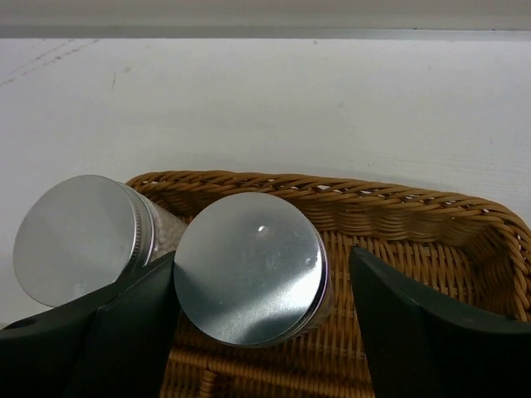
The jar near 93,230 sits 73 mm from the gripper's fingertips.
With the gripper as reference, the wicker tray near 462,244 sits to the right.
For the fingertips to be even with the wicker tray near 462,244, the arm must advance 60 mm.
